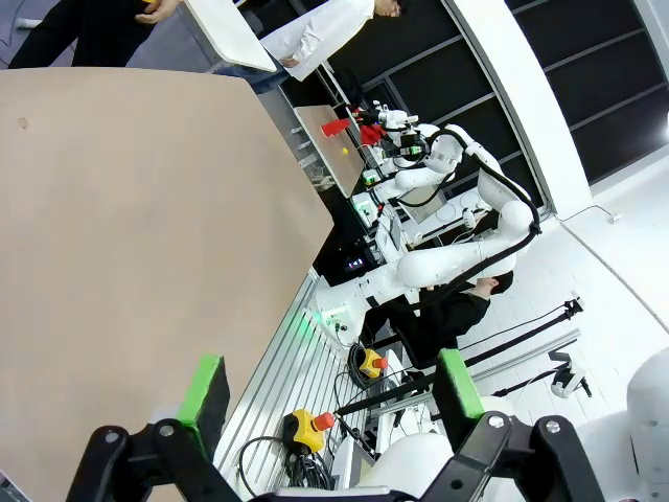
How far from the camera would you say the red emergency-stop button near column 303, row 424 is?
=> 759 mm
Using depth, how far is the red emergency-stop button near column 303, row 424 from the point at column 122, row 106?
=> 717 mm
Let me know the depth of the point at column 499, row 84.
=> 3372 mm
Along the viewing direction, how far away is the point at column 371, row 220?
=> 2244 mm
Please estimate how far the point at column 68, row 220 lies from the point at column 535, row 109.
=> 4076 mm
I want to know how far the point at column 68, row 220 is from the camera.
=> 382 mm
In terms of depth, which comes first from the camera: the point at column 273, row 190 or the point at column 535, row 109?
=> The point at column 273, row 190
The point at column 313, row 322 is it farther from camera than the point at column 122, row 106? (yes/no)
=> Yes
